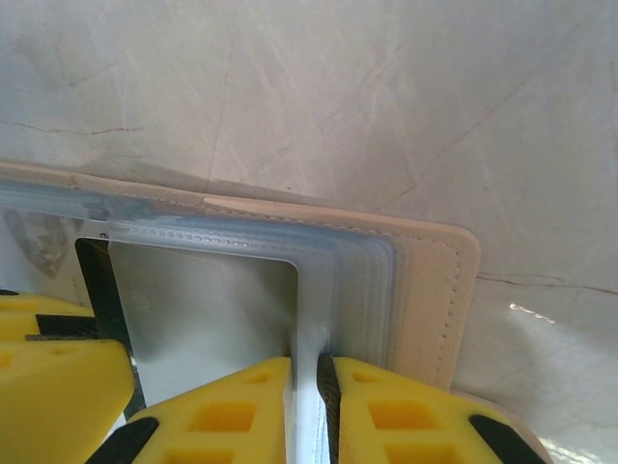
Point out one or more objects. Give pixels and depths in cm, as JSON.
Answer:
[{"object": "card holder", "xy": [435, 280], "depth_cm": 7.8}]

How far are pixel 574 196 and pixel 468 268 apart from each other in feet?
0.070

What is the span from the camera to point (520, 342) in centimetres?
7.7

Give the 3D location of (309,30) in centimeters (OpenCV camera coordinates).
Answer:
(0.1, -3.5, 6.6)

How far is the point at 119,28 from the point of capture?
0.258ft

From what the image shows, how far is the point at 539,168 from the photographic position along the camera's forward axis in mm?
62

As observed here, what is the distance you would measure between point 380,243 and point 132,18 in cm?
6.8

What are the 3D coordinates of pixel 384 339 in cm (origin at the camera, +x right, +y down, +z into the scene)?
(1.8, 2.4, 8.5)

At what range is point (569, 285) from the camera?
0.069 meters

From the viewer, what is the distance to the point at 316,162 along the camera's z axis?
76mm

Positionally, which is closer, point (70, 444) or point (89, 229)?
point (70, 444)

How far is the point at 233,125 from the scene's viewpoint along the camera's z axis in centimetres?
7.9

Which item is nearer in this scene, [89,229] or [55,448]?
[55,448]

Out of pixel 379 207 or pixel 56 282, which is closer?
pixel 379 207

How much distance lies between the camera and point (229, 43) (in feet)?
0.235

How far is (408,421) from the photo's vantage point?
0.071 m

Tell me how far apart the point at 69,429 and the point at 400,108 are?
0.092 meters
